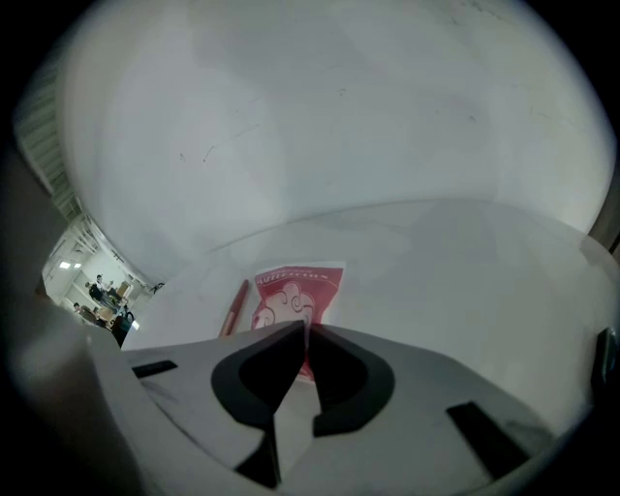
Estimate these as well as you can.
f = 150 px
**what is distance of the spot at pixel (286, 173) to the camera
I need it in cm. Format: JSON**
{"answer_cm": 21.7}

**How far does the spot at pixel (236, 139) lie from the point of view of this shot, in cm? Format: JSON**
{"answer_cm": 18.8}

**The spot at pixel (331, 155) is how far from the camera, in cm? Format: JSON**
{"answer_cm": 18.6}

**Which is nearer in depth, the spot at pixel (412, 287) or the spot at pixel (277, 165)? Format: JSON**
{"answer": "spot at pixel (412, 287)"}

**In terms of distance from the camera, does the spot at pixel (390, 143) exceed the spot at pixel (201, 161)? Format: JSON**
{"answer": false}

**Now find how far the spot at pixel (277, 165) is from the spot at pixel (236, 139). I need it in cm. Format: JSON**
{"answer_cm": 8.1}

